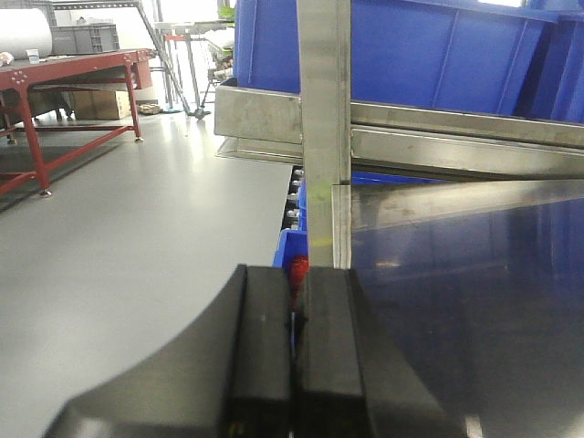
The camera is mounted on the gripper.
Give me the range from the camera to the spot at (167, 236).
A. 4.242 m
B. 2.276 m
B.

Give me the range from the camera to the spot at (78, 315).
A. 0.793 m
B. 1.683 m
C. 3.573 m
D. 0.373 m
B.

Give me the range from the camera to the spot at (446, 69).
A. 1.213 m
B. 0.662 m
B.

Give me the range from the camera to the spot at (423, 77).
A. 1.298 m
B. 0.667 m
B.

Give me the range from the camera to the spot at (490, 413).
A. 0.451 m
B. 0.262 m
B.

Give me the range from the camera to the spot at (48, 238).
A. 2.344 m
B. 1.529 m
A.

